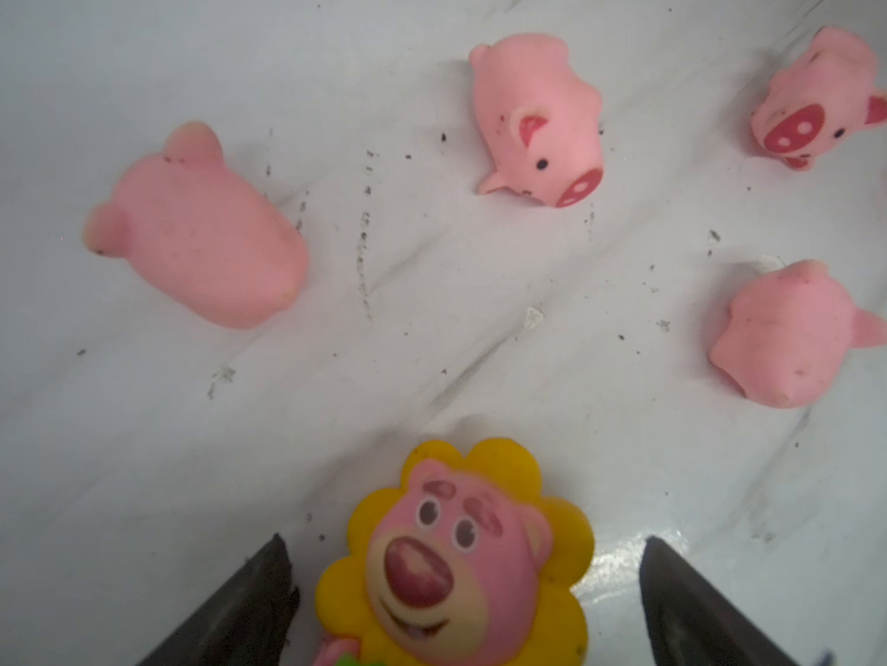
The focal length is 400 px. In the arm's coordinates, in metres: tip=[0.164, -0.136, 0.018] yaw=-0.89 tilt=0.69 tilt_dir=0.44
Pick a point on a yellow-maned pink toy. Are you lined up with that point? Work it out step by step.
Yellow-maned pink toy: pixel (460, 582)
Where the gripper would land if lowered straight down: (464, 567)
Gap right in the image: about -0.005 m
Gap up in the image: about 0.003 m
Image right, in the arm's axes = (cos(yaw), sin(yaw)) = (cos(-0.89), sin(-0.89)) = (0.629, -0.777)
Image up, in the arm's axes = (-sin(yaw), cos(yaw)) = (0.777, 0.629)
Move = gap right * image right + gap up * image up = -0.005 * (0.629, -0.777) + 0.003 * (0.777, 0.629) = (-0.001, 0.006) m
Target = tip + move = (0.164, -0.136) + (-0.001, 0.006) = (0.163, -0.130) m
Length of the move = sqrt((-0.001)^2 + 0.006^2) = 0.006 m
Lined up (within 0.02 m)? 0.006 < 0.02, so yes
